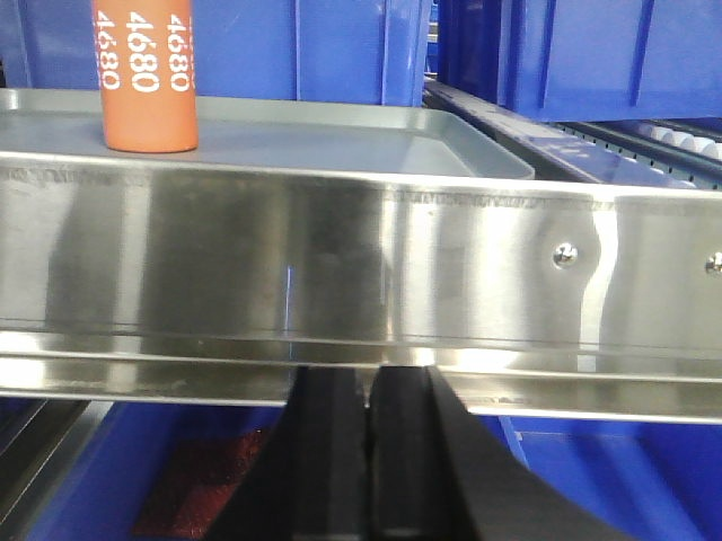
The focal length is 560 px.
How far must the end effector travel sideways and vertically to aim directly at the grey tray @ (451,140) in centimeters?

right by 6.7, up by 0.3

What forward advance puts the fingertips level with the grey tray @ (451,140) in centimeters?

29.3

